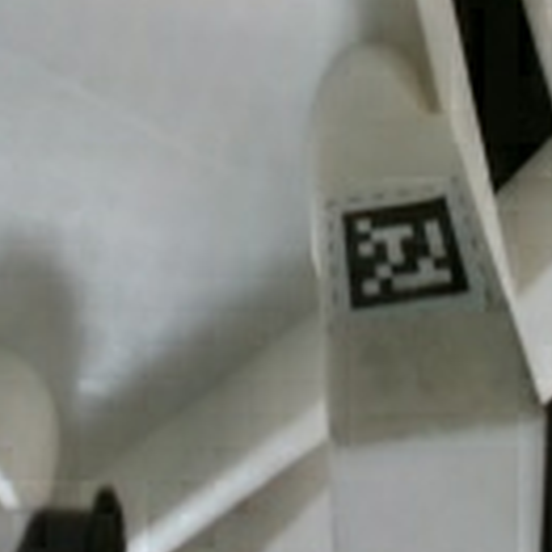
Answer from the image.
Depth of the spot at (x=423, y=276) from the viewer (centimeters)? A rough figure will do.
Answer: Roughly 11 cm
Depth of the spot at (x=431, y=406) from the viewer (centimeters)? A rough figure will do.
Answer: Roughly 9 cm
Depth of the spot at (x=23, y=111) from the viewer (centimeters)? A rough figure will do.
Answer: Roughly 17 cm
Depth of the spot at (x=65, y=263) from the viewer (centimeters)? A rough figure will do.
Answer: Roughly 19 cm
Depth of the spot at (x=69, y=141) from the viewer (centimeters)? A rough figure will do.
Answer: Roughly 18 cm
Depth of the spot at (x=263, y=254) from the viewer (centimeters)? A rough figure will do.
Answer: Roughly 18 cm
Is it more than 30 cm from the camera to the spot at (x=549, y=238)? Return a boolean.
Answer: False
I'm wondering how far the spot at (x=69, y=141) is from the spot at (x=423, y=276). I need it in centimeters. A rough figure will do.
Answer: Roughly 10 cm
